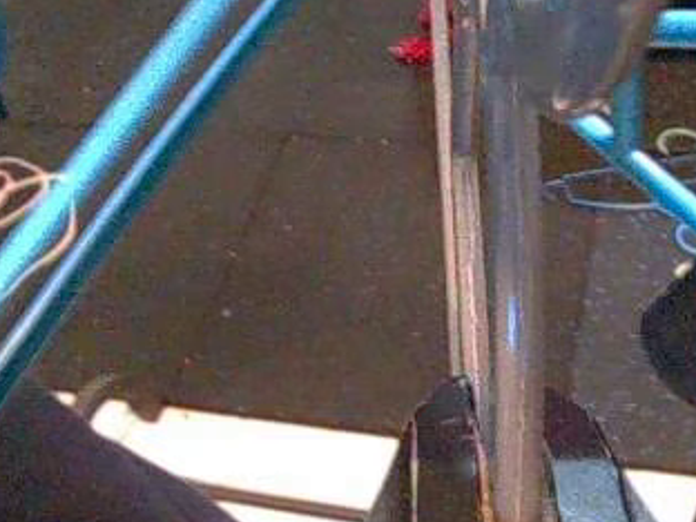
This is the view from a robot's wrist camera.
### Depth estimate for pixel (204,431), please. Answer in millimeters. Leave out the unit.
1065

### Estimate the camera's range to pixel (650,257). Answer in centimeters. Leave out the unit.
108.4

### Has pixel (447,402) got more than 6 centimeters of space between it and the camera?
Yes.

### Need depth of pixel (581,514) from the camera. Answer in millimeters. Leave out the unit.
74

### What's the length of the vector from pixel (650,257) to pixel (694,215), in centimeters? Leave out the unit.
98.5

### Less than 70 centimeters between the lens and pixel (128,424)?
No.

